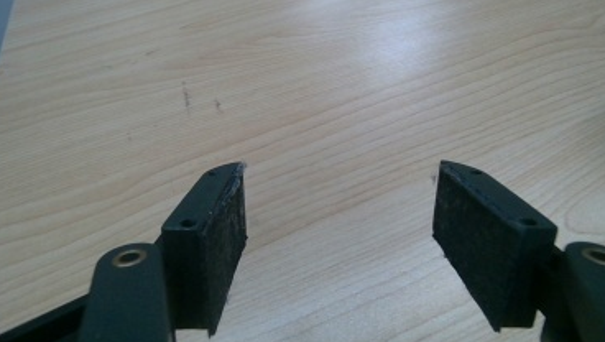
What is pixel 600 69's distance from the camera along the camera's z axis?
0.792 ft

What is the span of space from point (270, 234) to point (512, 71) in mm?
204

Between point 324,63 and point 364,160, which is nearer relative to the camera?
point 364,160

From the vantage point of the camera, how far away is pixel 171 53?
300mm

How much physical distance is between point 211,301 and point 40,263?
0.170m

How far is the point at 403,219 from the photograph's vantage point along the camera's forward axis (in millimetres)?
188

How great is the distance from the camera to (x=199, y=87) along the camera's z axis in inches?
10.59

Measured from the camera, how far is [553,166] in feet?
0.651

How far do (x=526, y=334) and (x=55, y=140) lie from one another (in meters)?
0.300

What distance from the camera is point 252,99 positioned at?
10.07 inches

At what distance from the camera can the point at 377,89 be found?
25.0cm

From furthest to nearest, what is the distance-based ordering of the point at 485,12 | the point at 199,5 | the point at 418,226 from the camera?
1. the point at 199,5
2. the point at 485,12
3. the point at 418,226

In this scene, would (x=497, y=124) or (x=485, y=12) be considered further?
(x=485, y=12)

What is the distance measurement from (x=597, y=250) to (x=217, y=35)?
12.07 inches

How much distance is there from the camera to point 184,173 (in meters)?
0.221

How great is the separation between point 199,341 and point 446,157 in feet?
0.536

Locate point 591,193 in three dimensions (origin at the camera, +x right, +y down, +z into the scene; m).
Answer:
(0.153, 0.012, 0.186)

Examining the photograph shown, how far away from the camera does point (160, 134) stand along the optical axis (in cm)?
24.3

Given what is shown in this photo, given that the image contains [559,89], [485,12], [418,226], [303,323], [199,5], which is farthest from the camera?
[199,5]

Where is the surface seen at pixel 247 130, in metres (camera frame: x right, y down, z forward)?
(-0.036, -0.027, 0.237)

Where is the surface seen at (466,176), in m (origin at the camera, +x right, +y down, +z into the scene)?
(0.042, 0.001, 0.092)

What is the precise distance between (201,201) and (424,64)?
22.9 centimetres
